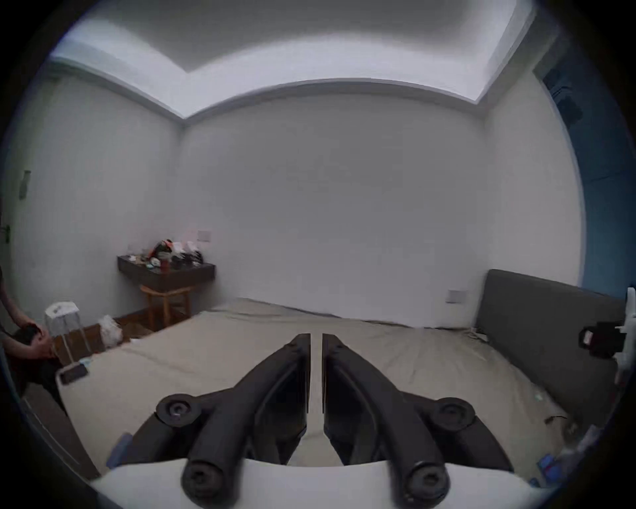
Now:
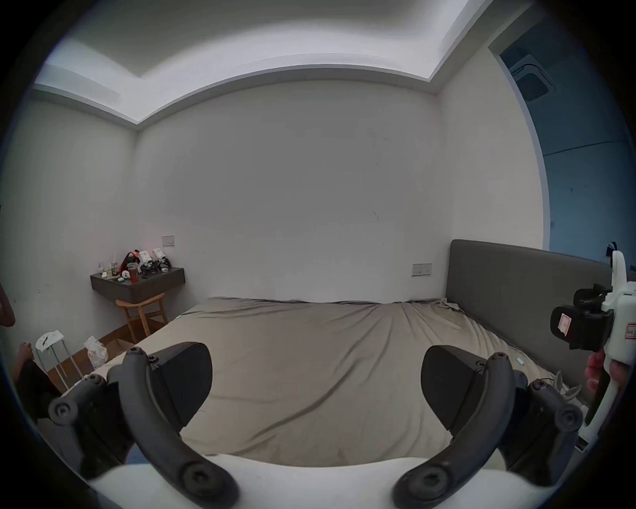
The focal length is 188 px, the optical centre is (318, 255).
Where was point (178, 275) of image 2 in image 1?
[209, 271]
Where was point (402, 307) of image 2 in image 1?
[432, 333]
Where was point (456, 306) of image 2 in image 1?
[485, 338]
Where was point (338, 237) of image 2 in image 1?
[377, 255]
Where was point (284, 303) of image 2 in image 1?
[313, 314]
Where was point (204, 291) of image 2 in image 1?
[233, 290]
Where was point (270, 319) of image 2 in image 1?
[299, 329]
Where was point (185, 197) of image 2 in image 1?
[226, 195]
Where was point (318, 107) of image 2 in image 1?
[367, 121]
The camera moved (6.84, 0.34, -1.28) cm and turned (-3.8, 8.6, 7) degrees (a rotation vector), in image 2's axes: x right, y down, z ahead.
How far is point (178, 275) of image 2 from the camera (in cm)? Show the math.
Same point in image 1: (209, 271)
Lens distortion: too large to triangulate
Estimated depth ≈ 132.0 cm
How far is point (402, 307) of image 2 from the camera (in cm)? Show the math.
Same point in image 1: (432, 333)
Lens distortion: too large to triangulate
Estimated depth ≈ 124.7 cm
